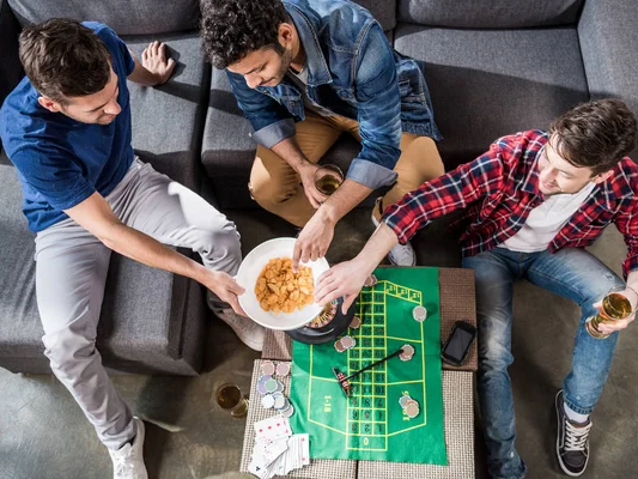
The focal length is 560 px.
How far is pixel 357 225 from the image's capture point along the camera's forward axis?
262cm

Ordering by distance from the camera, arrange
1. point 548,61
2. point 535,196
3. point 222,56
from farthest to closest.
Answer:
point 548,61
point 535,196
point 222,56

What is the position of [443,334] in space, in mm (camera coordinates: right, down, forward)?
(398, 304, 1773)

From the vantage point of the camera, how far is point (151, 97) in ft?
7.78

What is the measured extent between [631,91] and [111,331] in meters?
2.08

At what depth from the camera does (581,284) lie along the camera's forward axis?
1956mm

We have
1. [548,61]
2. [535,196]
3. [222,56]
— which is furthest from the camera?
[548,61]

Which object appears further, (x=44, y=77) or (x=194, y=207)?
(x=194, y=207)

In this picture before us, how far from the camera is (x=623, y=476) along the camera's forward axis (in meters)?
2.11

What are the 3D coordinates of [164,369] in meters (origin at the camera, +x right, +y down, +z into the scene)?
(-0.62, 0.52, 2.26)

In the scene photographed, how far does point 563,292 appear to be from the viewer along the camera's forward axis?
204cm

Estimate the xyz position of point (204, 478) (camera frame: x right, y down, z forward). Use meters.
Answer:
(-0.45, 0.94, 2.22)

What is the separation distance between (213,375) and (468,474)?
118cm

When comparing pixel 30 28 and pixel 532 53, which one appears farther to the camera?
pixel 532 53

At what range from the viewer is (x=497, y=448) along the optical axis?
1.99 m

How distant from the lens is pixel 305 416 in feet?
5.54

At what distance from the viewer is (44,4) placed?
237 cm

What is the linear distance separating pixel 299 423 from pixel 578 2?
2.05 meters

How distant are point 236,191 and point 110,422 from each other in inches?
41.9

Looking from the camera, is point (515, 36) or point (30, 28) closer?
point (30, 28)

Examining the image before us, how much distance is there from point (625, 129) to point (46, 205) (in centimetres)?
187

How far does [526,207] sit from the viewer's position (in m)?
1.83

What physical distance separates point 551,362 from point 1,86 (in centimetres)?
254
